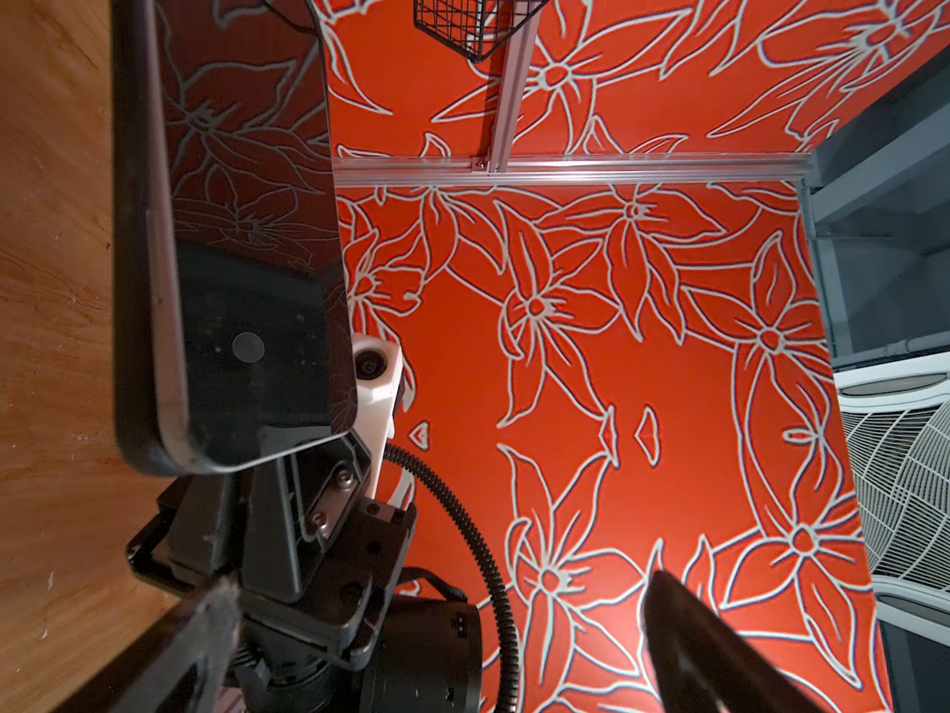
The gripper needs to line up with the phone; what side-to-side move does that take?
left 0.046 m

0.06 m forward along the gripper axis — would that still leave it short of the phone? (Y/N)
N

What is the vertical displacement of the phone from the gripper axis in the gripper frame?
up 0.053 m

